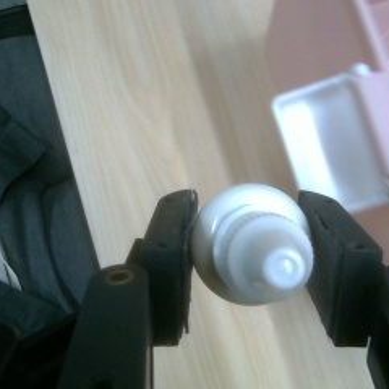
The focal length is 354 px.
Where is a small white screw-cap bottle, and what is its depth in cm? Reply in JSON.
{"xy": [237, 222], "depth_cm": 7.9}
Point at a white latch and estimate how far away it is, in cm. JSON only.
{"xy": [342, 138], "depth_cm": 12.0}
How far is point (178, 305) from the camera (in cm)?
7.4
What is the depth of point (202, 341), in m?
0.224
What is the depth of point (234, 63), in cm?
23.9
